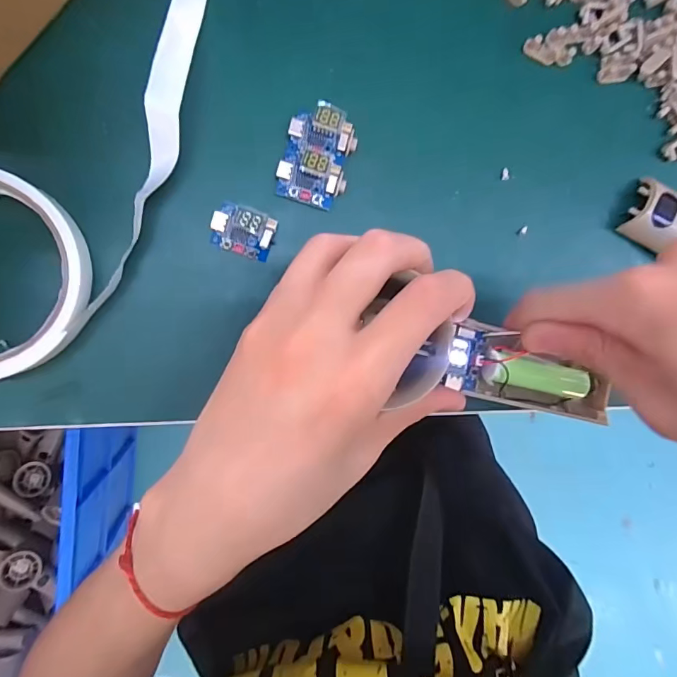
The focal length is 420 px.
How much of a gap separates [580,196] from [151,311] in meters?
0.240

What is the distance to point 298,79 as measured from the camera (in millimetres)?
205

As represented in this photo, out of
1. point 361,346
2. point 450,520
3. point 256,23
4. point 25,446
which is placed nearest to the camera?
point 361,346

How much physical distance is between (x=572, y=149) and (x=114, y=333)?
0.264 meters

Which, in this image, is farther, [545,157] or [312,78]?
[545,157]

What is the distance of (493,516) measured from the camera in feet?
1.128

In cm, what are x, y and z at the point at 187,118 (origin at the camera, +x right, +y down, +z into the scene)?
(-6.8, -9.9, 18.2)

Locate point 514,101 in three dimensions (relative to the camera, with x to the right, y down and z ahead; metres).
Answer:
(0.096, -0.130, 0.230)

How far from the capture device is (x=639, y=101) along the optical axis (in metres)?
0.246

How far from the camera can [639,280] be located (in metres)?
0.147

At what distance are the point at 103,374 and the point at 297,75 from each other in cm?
17.6

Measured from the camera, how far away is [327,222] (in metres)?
0.216

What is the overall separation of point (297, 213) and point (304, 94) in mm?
60

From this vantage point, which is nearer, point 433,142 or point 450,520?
point 433,142

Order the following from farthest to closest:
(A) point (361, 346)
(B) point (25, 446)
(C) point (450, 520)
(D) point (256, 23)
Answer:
(B) point (25, 446) → (C) point (450, 520) → (D) point (256, 23) → (A) point (361, 346)

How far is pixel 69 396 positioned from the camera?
19.6 cm

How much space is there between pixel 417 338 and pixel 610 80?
212 millimetres

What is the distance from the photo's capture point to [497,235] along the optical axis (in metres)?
0.235

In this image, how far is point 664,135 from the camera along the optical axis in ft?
0.823

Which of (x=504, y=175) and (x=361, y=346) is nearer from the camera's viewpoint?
(x=361, y=346)

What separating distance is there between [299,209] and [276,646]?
1.045 feet

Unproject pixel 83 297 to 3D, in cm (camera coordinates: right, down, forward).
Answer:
(-11.5, -1.9, 18.3)

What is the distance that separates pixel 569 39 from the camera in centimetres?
23.2
